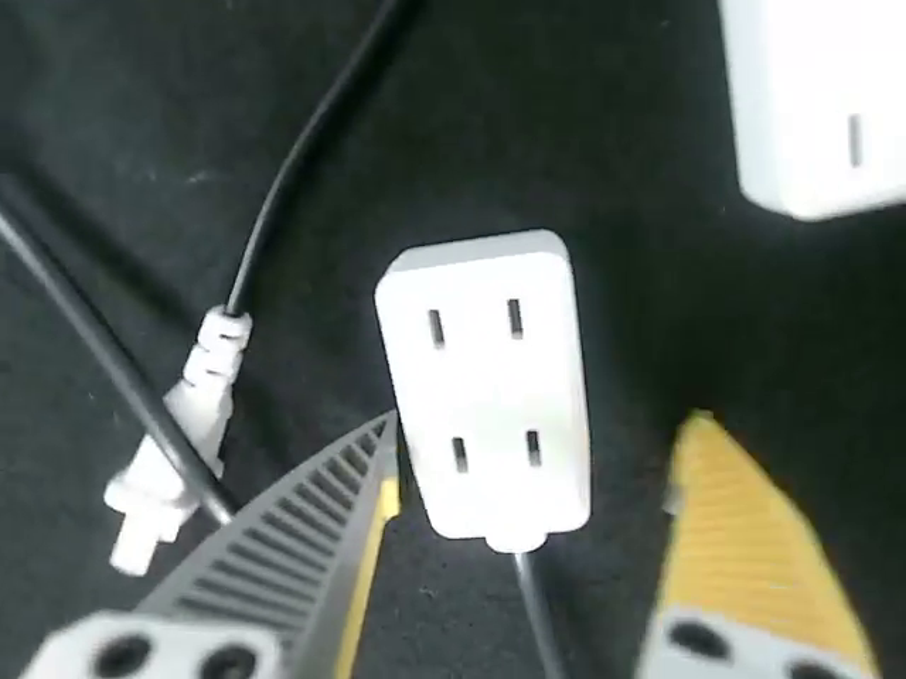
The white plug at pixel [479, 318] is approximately 0.030 m in width.
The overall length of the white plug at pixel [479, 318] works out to 0.055 m.
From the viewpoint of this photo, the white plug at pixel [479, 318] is 0.098 m away.
